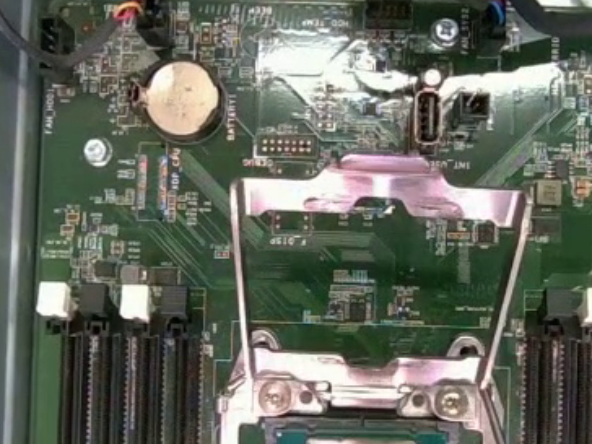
Input: How far is the point at (474,161) from me, looking through this camera, in centimetres? Number only.
Output: 17.5
Input: what is distance of the point at (140,370) to the camera
(Unit: centimetres) Number only.
Output: 17.2
Input: Estimate how far the point at (500,96) lies from the point at (272,195) in the physical scene. (Unit: centimetres) Number only.
Output: 8.1
